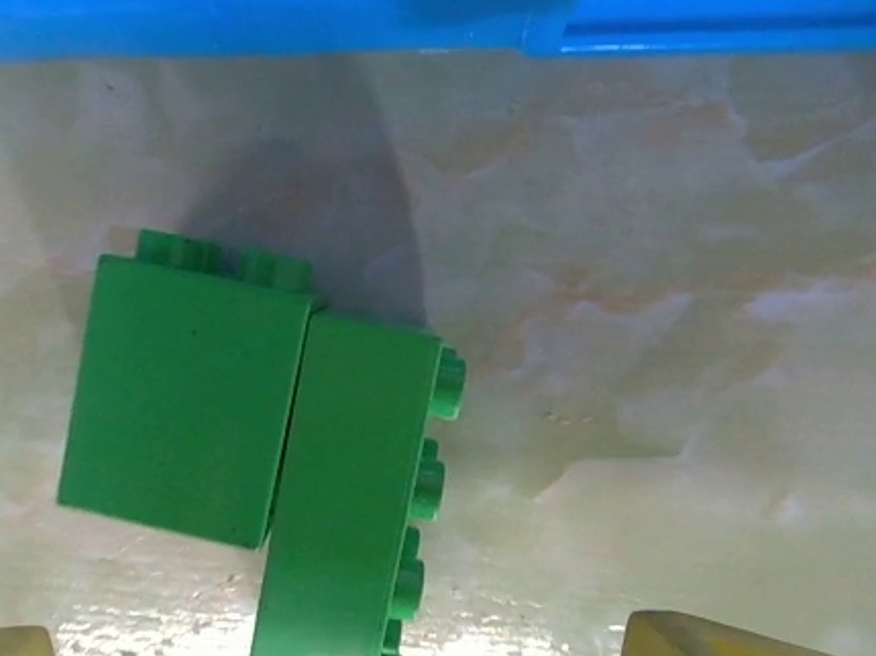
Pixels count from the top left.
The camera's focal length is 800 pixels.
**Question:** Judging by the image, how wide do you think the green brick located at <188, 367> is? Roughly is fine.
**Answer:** 3 cm

